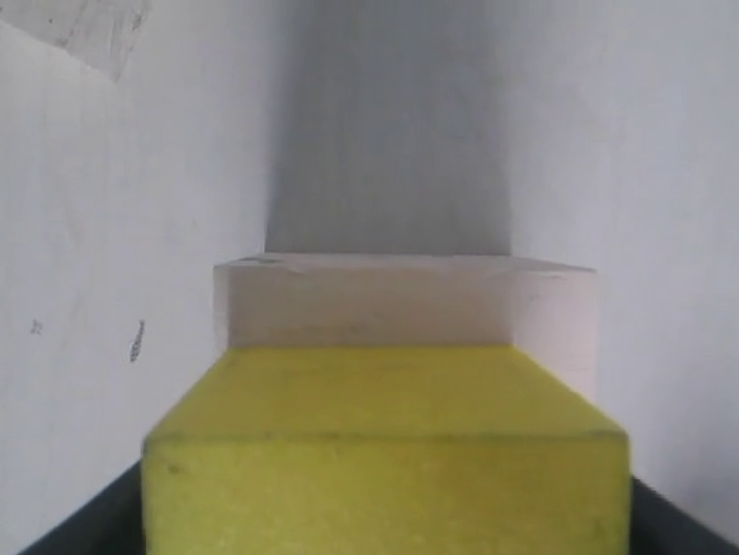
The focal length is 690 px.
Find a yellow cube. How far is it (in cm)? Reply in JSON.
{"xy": [361, 507], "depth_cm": 8.4}
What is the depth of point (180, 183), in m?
0.222
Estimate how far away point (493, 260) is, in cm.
21.0
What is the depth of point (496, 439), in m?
0.084
